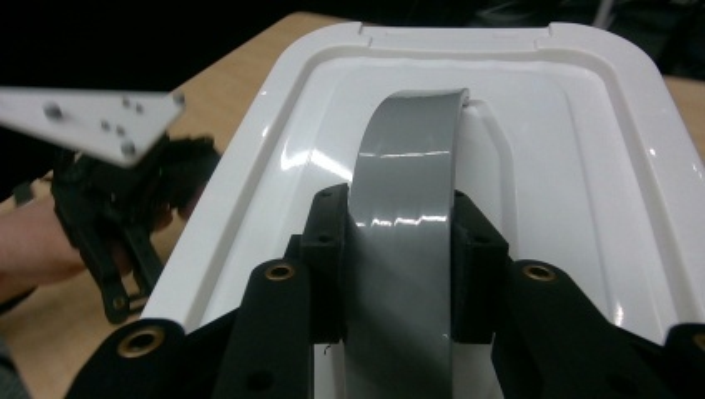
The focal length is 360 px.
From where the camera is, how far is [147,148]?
0.18 meters

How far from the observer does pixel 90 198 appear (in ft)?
0.66

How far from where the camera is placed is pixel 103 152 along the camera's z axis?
17.1cm

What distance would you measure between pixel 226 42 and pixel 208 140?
0.60 m

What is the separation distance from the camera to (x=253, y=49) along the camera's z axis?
611 millimetres

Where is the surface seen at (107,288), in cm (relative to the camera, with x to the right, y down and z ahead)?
(-12.8, 4.7, 18.7)

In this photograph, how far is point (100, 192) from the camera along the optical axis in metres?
0.20

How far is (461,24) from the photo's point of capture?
175.7cm

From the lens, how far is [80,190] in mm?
197

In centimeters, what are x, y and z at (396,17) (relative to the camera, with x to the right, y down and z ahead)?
(18.3, -74.4, 147.3)

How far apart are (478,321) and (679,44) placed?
3.374ft

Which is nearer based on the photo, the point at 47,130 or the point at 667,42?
the point at 47,130

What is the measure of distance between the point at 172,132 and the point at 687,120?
0.58 m

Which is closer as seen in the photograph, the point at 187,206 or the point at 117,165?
the point at 117,165

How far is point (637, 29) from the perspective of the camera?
5.124 ft

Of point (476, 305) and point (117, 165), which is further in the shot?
point (117, 165)
